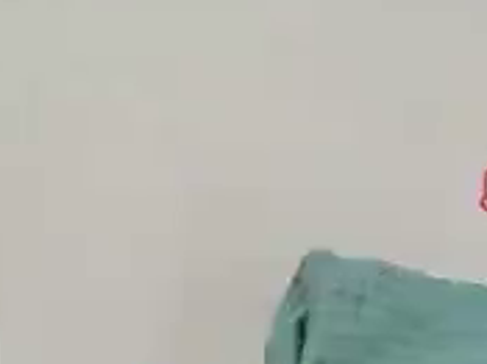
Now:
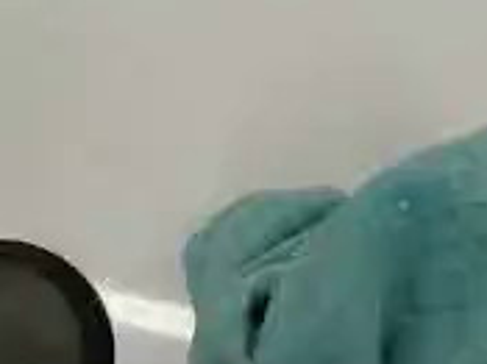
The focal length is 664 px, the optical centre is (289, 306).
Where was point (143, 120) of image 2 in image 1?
[19, 209]
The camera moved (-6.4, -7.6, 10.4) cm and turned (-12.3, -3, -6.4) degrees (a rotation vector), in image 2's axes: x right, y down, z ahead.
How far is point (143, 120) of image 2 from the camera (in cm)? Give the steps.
In image 1: (19, 209)
Lens distortion: small
Corrected for the turn = (19, 209) rotated by (12.3, 3, 6.4) degrees = (65, 30)
Disparity in y = 30 - 120 = -90 px
Pixels from centre = 30 - 306 = -276 px
Depth = (focal length * move down - pixels from centre * move ahead) / disparity = (664 * (-7.6) - (-276) * 10.4) / (-90) = (-5046.4 - (-2870.4)) / (-90) = -2176 / (-90) = 24.2 cm
